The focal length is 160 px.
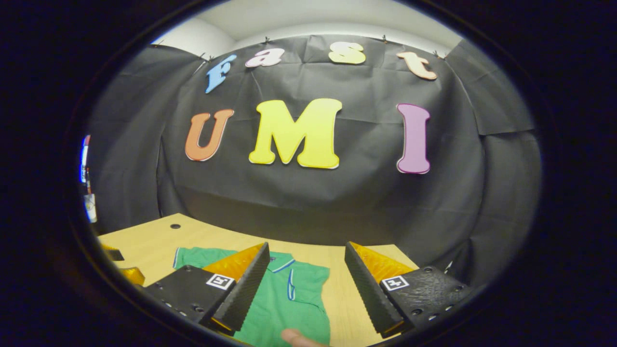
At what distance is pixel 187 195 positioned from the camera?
0.604m

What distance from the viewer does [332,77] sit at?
0.552m

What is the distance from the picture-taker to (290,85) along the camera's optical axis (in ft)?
1.866

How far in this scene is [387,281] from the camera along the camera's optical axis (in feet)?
0.205

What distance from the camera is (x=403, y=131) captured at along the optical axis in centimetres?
48.1

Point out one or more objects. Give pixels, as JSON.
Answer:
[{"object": "shirt", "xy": [289, 299]}]

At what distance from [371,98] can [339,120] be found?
0.192 metres

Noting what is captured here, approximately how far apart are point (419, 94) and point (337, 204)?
0.687m

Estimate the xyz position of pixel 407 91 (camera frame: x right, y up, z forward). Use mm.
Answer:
(441, 444, 490)

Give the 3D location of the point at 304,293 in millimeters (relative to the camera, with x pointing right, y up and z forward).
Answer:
(-14, -340, 289)

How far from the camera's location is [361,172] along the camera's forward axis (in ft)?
1.690

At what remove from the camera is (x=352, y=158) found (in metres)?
0.521

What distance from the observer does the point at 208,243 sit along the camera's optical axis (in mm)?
456

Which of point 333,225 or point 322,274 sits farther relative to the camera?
point 333,225

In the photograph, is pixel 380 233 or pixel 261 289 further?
pixel 380 233

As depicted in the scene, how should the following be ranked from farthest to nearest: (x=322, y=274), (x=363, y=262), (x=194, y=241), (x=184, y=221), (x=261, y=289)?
1. (x=184, y=221)
2. (x=194, y=241)
3. (x=322, y=274)
4. (x=261, y=289)
5. (x=363, y=262)

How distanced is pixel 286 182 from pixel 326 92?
446 millimetres

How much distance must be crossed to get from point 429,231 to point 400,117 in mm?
551
